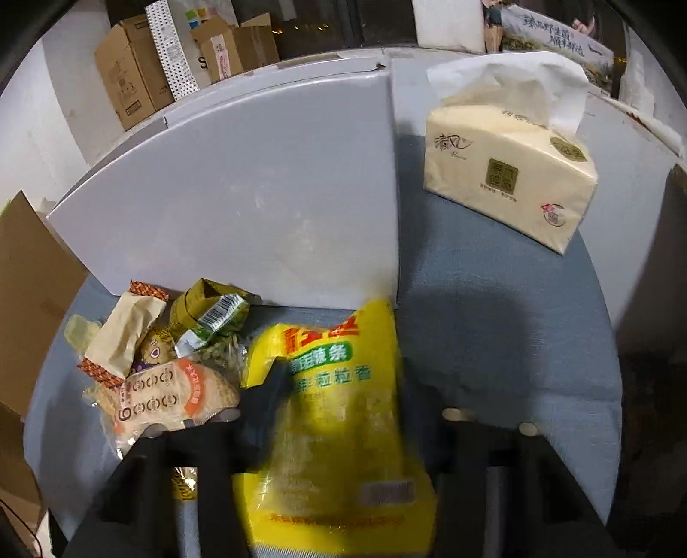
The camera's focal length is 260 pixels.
> i need the depth for point 436,170
In millimetres, please. No need to be exact.
Estimated at 186 mm.
> Q: distance between point 220,386 and point 538,302? In millimetres, please. No need to be exact.
Around 192 mm.
> Farther one, point 343,158 or point 181,242?
Point 181,242, I'd say.
> Quick one: point 358,418 nearer the lens than point 538,302? (yes/no)
Yes.
> how much further back is point 220,386 compared to point 428,457
In millimetres, please. No need to be exact.
51 mm.
> Straight-line distance, point 428,457 to point 358,418? In millimetres, please. No need to be exact.
roughly 31 mm
